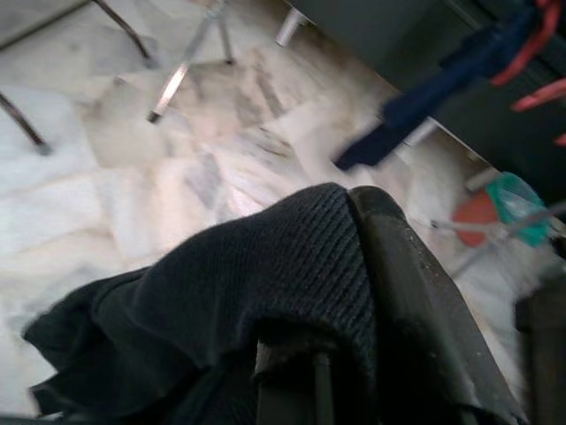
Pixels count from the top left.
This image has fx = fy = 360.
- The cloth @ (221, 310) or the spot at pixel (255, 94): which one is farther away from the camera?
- The spot at pixel (255, 94).
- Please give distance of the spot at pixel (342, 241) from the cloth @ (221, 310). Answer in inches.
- 1.1 in.
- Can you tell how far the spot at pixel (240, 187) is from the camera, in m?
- 1.122 m.
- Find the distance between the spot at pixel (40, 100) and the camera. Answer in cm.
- 94.9 cm.
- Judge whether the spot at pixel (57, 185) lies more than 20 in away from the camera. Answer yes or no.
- Yes.
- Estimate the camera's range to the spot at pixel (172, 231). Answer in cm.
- 96.4 cm.
